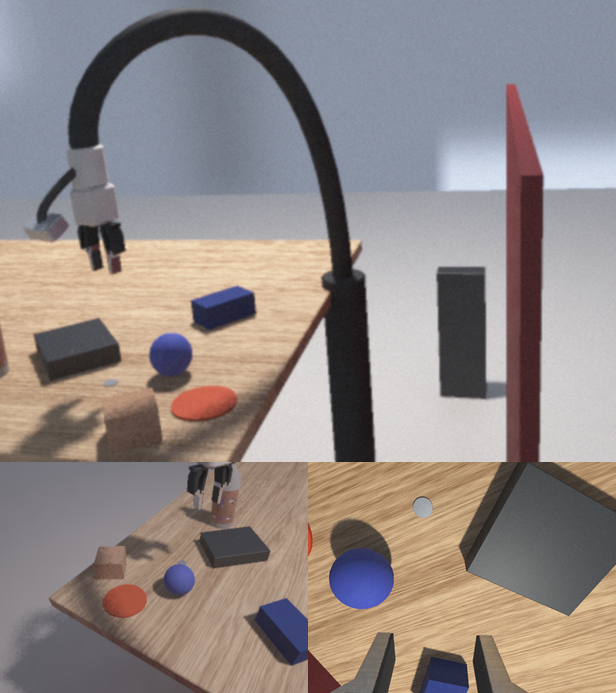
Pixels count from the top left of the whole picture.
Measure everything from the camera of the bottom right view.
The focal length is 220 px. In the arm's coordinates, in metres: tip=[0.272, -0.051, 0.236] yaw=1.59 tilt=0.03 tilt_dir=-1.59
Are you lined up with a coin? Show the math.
Coin: pixel (423, 507)
Where the gripper would land: (442, 544)
Gap right in the image: about -0.023 m
Gap up in the image: about 0.040 m
Image right, in the arm's axes = (cos(yaw), sin(yaw)) = (cos(1.59), sin(1.59)) = (-0.019, 1.000)
Image up, in the arm's axes = (-sin(yaw), cos(yaw)) = (-1.000, -0.019)
Move = gap right * image right + gap up * image up = -0.023 * (-0.019, 1.000) + 0.040 * (-1.000, -0.019) = (-0.040, -0.024) m
Target = tip + move = (0.272, -0.051) + (-0.040, -0.024) = (0.232, -0.075) m
Length of the move = sqrt((-0.040)^2 + (-0.024)^2) = 0.047 m
Lined up (within 0.02 m)? 0.047 >= 0.02, so no
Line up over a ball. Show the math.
Ball: pixel (361, 578)
Where the gripper would land: (442, 544)
Gap right in the image: about -0.076 m
Gap up in the image: about -0.019 m
Image right, in the arm's axes = (cos(yaw), sin(yaw)) = (cos(1.59), sin(1.59)) = (-0.019, 1.000)
Image up, in the arm's axes = (-sin(yaw), cos(yaw)) = (-1.000, -0.019)
Move = gap right * image right + gap up * image up = -0.076 * (-0.019, 1.000) + (-0.019) * (-1.000, -0.019) = (0.020, -0.076) m
Target = tip + move = (0.272, -0.051) + (0.020, -0.076) = (0.292, -0.127) m
Length of the move = sqrt(0.020^2 + (-0.076)^2) = 0.079 m
Lined up before moving (within 0.02 m)? 0.079 >= 0.02, so no
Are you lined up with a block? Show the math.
Block: pixel (442, 687)
Where the gripper would land: (442, 544)
Gap right in the image: about 0.009 m
Gap up in the image: about -0.196 m
Image right, in the arm's axes = (cos(yaw), sin(yaw)) = (cos(1.59), sin(1.59)) = (-0.019, 1.000)
Image up, in the arm's axes = (-sin(yaw), cos(yaw)) = (-1.000, -0.019)
Move = gap right * image right + gap up * image up = 0.009 * (-0.019, 1.000) + (-0.196) * (-1.000, -0.019) = (0.196, 0.013) m
Target = tip + move = (0.272, -0.051) + (0.196, 0.013) = (0.468, -0.038) m
Length of the move = sqrt(0.196^2 + 0.013^2) = 0.196 m
Lined up (within 0.02 m)? 0.196 >= 0.02, so no
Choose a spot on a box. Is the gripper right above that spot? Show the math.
Box: pixel (545, 540)
Where the gripper would land: (442, 544)
Gap right in the image: about 0.101 m
Gap up in the image: about 0.019 m
Image right, in the arm's axes = (cos(yaw), sin(yaw)) = (cos(1.59), sin(1.59)) = (-0.019, 1.000)
Image up, in the arm's axes = (-sin(yaw), cos(yaw)) = (-1.000, -0.019)
Move = gap right * image right + gap up * image up = 0.101 * (-0.019, 1.000) + 0.019 * (-1.000, -0.019) = (-0.021, 0.101) m
Target = tip + move = (0.272, -0.051) + (-0.021, 0.101) = (0.251, 0.050) m
Length of the move = sqrt((-0.021)^2 + 0.101^2) = 0.103 m
Lined up (within 0.02 m)? 0.103 >= 0.02, so no
